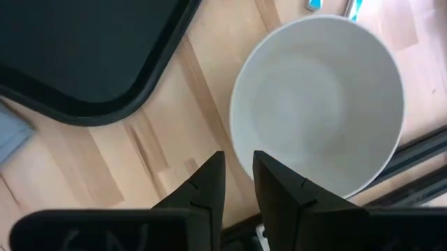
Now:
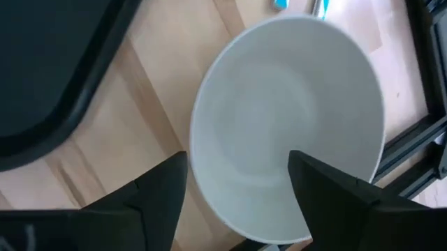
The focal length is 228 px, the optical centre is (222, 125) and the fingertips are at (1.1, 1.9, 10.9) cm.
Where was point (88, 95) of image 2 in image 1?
[156, 77]
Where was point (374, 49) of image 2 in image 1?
[409, 45]
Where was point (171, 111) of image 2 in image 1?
[216, 95]
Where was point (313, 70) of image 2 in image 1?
[341, 64]
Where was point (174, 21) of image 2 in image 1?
[223, 18]
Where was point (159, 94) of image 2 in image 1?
[207, 79]
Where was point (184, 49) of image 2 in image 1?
[229, 42]
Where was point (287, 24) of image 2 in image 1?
[315, 23]
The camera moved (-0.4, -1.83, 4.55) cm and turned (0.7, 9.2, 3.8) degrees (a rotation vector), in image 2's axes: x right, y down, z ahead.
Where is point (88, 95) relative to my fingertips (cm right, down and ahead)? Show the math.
Match in image 1: (156, 77)
Lens distortion: small
Without the rotation = (156, 77) rotated by (-0.7, -9.2, -3.8) degrees = (111, 83)
Parallax in x = 111 - 88 = 23 px
Pixels from centre = 111 - 222 = -111 px
Depth = (focal length · move right - pixels from centre · move ahead) / parallax = (228 · (-0.4) - (-111) · 4.55) / 23 = (-91.2 - (-505.05)) / 23 = 413.85 / 23 = 18.0 cm
Right of the camera = (x - centre x) · depth / focal length = (88 - 222) · 18.0 / 228 = -10.6 cm
Down from the camera = (y - centre y) · depth / focal length = (95 - 125) · 18.0 / 228 = -2.4 cm
Offset = (right, down, depth) - fingertips = (-10.6, -2.4, 18.0) - (1.1, 1.9, 10.9) = (-11.7, -4.3, 7.1) cm
Between the fingers? no
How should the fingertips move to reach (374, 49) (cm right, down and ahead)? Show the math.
Match in image 1: (409, 45)
Lens distortion: small
Without the rotation = (409, 45) rotated by (-0.7, -9.2, -3.8) degrees = (349, 46)
Parallax in x = 349 - 374 = -25 px
Pixels from centre = 349 - 222 = 127 px
Depth = (focal length · move right - pixels from centre · move ahead) / parallax = (228 · (-0.4) - 127 · 4.55) / (-25) = (-91.2 - 577.85) / (-25) = -669.05 / (-25) = 26.8 cm
Right of the camera ≈ 18.1 cm
Down from the camera ≈ -9.1 cm
Offset = (right, down, depth) - fingertips = (18.1, -9.1, 26.8) - (1.1, 1.9, 10.9) = (17.0, -11.0, 15.9) cm
Between the fingers? no
